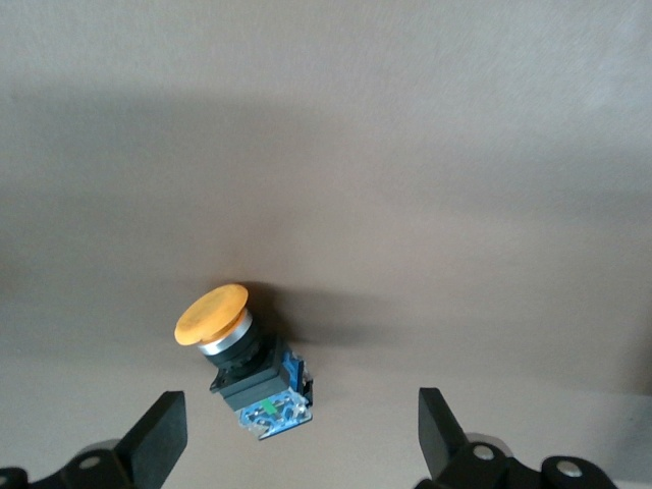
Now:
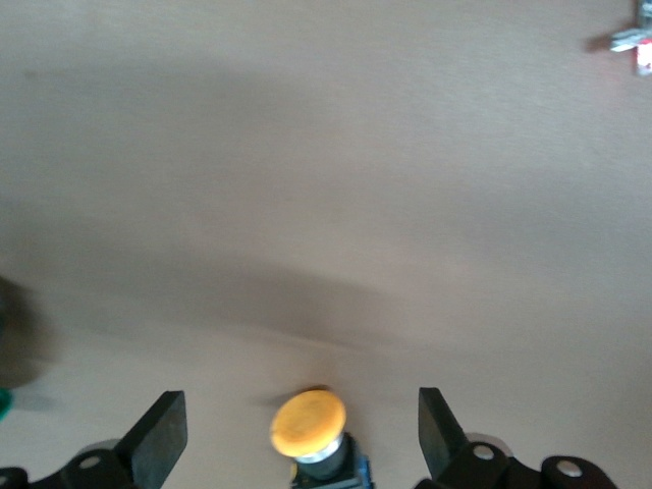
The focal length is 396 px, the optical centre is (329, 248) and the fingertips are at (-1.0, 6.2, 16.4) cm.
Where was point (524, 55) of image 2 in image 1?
out of view
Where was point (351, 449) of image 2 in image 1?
[271, 343]
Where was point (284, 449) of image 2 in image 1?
[182, 339]
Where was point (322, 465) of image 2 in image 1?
[229, 354]
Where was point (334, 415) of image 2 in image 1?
[232, 300]
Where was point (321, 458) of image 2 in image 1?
[226, 347]
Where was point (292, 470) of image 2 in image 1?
[213, 372]
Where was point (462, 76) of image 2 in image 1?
out of view
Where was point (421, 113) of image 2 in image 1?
out of view
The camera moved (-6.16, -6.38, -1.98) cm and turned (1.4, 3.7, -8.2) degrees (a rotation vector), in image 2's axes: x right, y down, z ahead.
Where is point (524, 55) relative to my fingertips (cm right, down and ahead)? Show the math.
In image 1: out of view, so can't triangulate
Depth by eye ≈ 15.7 cm
Right of the camera ≈ 7.8 cm
Down from the camera ≈ -7.8 cm
From the fingertips = (right, down, depth) − fingertips = (7.8, -7.8, 15.7) − (-1.0, 6.2, 16.4) = (8.8, -14.0, -0.7) cm
Would closing now pinch that exact spot? no
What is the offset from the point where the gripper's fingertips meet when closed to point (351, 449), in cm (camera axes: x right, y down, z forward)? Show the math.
In image 1: (271, 343)
Lens distortion: small
Without the rotation = (271, 343) rotated by (-1.4, -3.7, 8.2) degrees = (230, 343)
Disparity in x = 230 − 351 = -121 px
Pixels from centre = 230 − 329 = -99 px
Depth = (focal length × move right − pixels from centre × move ahead) / disparity = (396 × (-6.16) − (-99) × (-1.98)) / (-121) = (-2439.36 − 196.02) / (-121) = -2635.38 / (-121) = 21.8 cm
Right of the camera ≈ 1.3 cm
Down from the camera ≈ 11.2 cm
From the fingertips = (right, down, depth) − fingertips = (1.3, 11.2, 21.8) − (-1.0, 6.2, 16.4) = (2.3, 5.0, 5.4) cm
Would closing now pinch that exact spot? no
